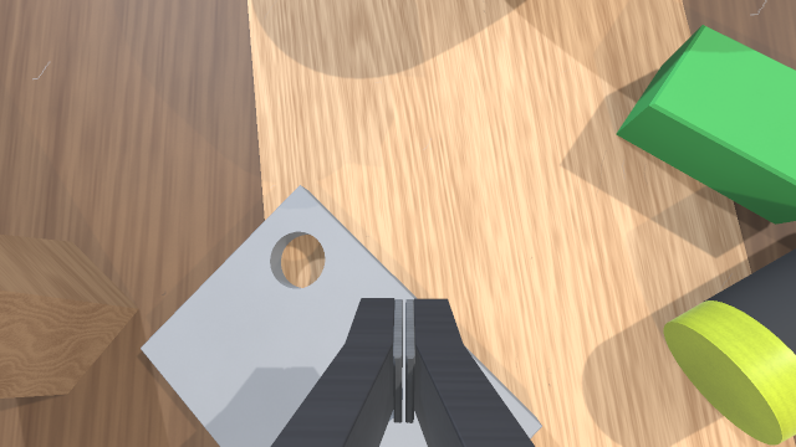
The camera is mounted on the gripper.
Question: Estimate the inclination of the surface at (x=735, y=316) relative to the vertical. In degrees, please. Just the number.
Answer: 32

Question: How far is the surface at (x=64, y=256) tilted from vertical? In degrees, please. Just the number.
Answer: 0

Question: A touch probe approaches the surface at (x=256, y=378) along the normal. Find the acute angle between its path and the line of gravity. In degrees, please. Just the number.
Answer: 0

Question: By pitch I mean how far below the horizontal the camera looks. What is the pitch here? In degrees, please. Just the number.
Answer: 80

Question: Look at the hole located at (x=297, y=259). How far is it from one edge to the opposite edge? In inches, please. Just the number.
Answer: 1.0

